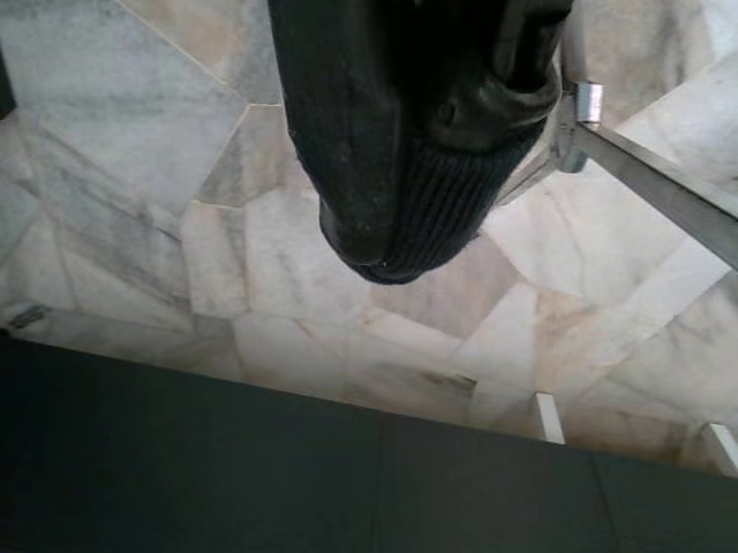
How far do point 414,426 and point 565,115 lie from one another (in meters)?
0.573

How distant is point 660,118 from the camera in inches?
27.28

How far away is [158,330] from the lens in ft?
3.465

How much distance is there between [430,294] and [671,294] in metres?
0.447

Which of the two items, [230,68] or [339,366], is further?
[339,366]

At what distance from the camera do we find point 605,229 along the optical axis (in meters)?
0.808

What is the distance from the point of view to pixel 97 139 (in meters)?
0.825

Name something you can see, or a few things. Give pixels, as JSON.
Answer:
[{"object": "black garment", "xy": [404, 149]}]

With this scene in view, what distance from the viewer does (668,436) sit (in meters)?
1.079

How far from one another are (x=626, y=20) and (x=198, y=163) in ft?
2.277

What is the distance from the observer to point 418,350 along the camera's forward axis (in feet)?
3.313

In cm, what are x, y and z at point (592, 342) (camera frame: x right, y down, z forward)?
(45.1, 12.2, 95.0)

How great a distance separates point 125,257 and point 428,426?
0.692m

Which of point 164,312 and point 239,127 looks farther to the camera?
point 164,312

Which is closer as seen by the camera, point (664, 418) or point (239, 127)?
point (239, 127)

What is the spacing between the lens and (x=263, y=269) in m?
0.931

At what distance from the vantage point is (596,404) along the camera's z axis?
1.048 m

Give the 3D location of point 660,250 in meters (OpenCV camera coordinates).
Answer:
(0.510, -0.057, 0.821)
